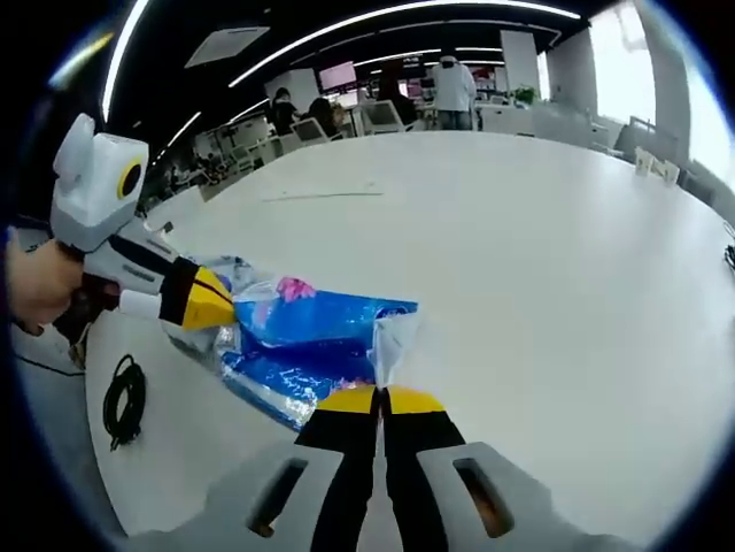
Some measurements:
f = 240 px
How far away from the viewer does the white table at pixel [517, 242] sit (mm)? 209
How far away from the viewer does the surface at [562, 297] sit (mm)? 152
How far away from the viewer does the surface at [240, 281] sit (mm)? 233
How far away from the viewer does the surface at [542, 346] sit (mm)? 129
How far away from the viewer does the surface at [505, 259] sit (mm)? 196
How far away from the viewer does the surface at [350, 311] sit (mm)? 165
